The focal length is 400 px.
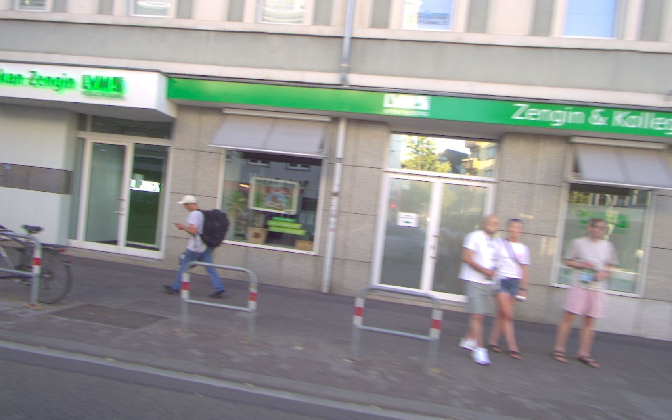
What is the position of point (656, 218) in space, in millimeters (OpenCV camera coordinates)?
(5527, 143, 6709)

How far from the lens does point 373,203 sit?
7.57 metres

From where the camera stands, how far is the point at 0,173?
9.06 m

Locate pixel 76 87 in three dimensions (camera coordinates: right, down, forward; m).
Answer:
(-5.01, -2.26, 8.01)

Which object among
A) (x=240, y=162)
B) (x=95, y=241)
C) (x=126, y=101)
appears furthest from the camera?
(x=95, y=241)

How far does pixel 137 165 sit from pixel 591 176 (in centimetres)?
1013

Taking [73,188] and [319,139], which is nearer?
[319,139]

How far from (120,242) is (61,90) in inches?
122

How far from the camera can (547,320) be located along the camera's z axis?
6.94 meters

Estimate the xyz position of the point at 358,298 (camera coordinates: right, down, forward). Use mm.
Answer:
(430, 1604, 7364)

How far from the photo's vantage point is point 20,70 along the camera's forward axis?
8.24 m

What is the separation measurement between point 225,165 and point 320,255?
2.64 m

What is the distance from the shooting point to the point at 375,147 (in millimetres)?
7596

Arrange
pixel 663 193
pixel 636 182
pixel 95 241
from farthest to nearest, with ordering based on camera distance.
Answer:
pixel 95 241 > pixel 663 193 > pixel 636 182

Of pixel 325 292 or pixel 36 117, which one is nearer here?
pixel 325 292

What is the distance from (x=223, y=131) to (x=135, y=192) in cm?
426

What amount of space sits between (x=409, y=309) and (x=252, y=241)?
337 cm

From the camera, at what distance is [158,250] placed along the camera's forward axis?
32.9 ft

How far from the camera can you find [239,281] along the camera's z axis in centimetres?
780

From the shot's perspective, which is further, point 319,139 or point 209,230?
point 319,139

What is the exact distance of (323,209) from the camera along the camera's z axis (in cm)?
771

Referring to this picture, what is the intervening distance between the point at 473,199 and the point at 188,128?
230 inches

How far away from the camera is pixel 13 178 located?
9.14 m
